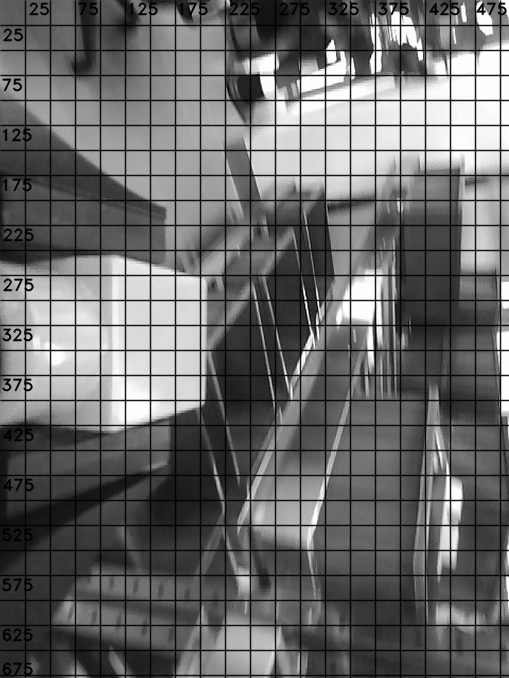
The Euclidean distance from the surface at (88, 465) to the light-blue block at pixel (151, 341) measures 2.7 centimeters.
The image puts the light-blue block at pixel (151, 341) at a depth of 10.1 centimeters.
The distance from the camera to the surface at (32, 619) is 7.3 centimeters.
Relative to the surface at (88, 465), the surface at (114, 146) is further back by 170.4 centimeters.
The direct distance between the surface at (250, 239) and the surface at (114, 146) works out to 56.2 centimeters.
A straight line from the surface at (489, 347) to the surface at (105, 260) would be 192.9 centimeters long.
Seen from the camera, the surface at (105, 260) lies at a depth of 9.1 centimeters.
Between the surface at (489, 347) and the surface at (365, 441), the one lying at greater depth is the surface at (489, 347).
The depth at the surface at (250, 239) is 198.1 centimeters.
